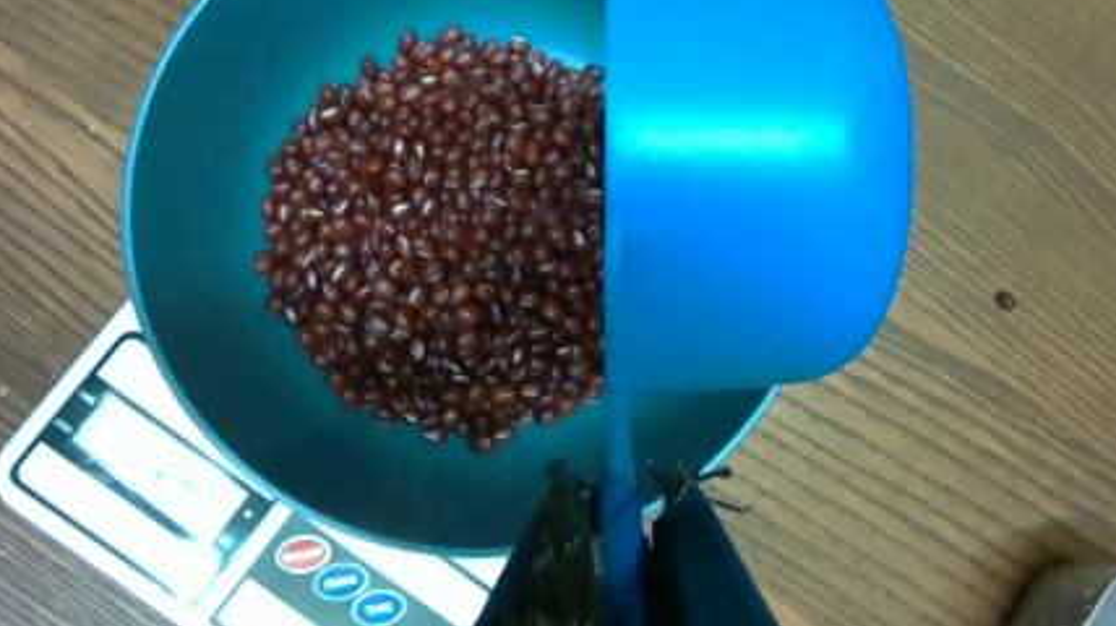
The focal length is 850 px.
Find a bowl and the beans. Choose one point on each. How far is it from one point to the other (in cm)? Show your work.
Bowl: at (202, 116), depth ≈ 21.2 cm
Beans: at (436, 246), depth ≈ 24.3 cm
Offset in the image plane ≈ 6.2 cm
Depth offset = 24.3 - 21.2 = 3.1 cm
Straight-line distance = sqrt(offset in the image plane^2 + depth offset^2) = sqrt(6.2^2 + 3.1^2) = 6.9 cm
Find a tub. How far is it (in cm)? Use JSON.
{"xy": [1049, 624], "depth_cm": 28.6}
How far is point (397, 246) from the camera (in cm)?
24.1
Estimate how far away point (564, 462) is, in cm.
23.5
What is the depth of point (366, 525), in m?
0.189
